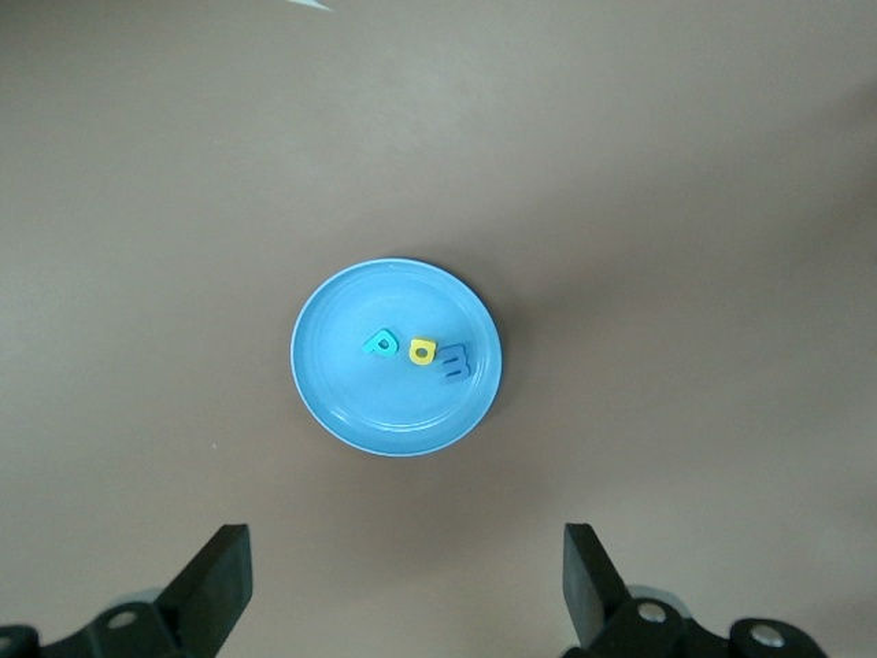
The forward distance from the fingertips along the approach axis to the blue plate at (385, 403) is 0.36 meters.
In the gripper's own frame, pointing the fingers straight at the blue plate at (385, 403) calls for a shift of 0.05 meters left and 0.04 meters down.
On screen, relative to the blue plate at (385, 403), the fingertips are lower.
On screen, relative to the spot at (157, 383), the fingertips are lower.
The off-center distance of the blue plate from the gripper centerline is 0.05 meters left.
